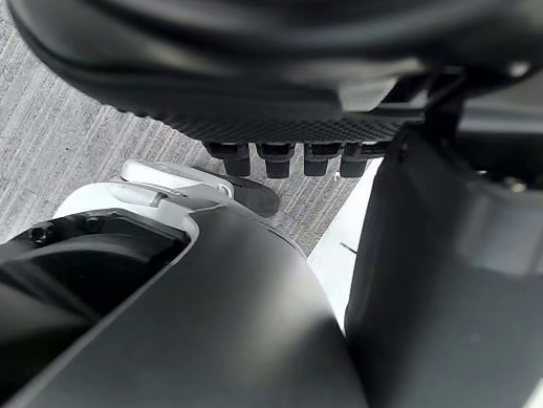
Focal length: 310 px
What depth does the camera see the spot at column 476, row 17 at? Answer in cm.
Approximately 4.7 cm
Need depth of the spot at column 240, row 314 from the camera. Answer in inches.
Approximately 2.7 in
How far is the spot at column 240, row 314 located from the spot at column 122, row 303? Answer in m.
Approximately 0.025 m
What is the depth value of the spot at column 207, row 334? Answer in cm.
Approximately 5.8 cm
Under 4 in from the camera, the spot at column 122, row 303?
Yes
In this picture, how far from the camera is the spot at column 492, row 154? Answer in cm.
Approximately 6.0 cm
